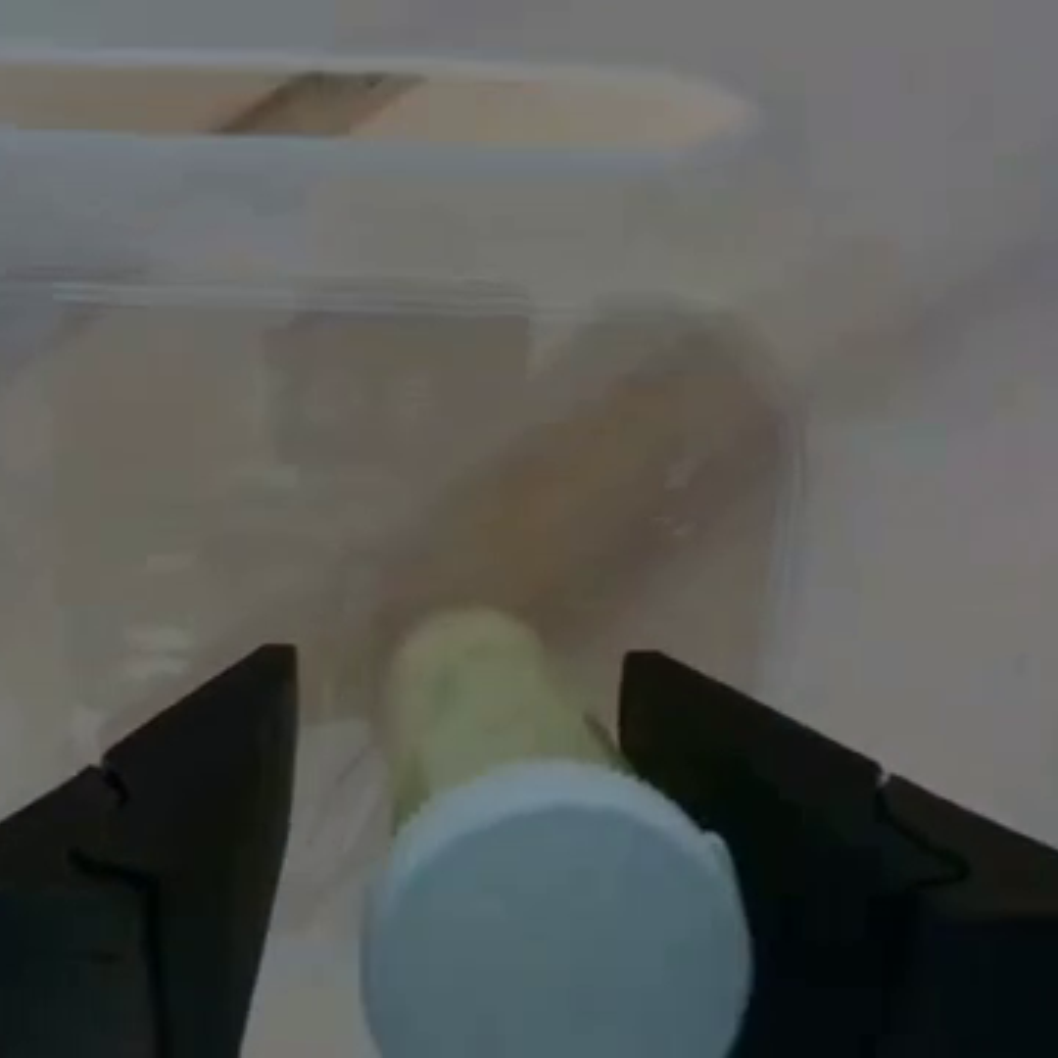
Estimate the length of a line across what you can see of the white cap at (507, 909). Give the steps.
True size ≈ 2.6 cm
Opposite edges: (368, 909), (742, 909)
Apparent size = 742 - 368 = 374 px
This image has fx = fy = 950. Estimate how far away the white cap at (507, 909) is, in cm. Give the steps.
Depth = focal length · true size / apparent size = 950 · 2.6 / 374 = 6.6 cm
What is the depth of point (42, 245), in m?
0.124
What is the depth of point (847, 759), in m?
0.077
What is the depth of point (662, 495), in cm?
13.0
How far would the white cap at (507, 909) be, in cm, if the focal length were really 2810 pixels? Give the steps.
Depth = focal length · true size / apparent size = 2810 · 2.6 / 374 = 19.5 cm
